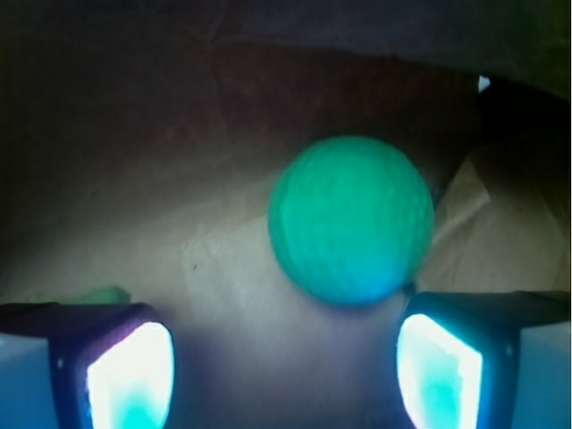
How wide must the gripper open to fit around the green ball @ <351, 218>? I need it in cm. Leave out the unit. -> 3.7
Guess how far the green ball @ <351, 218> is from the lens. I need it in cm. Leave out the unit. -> 5.9
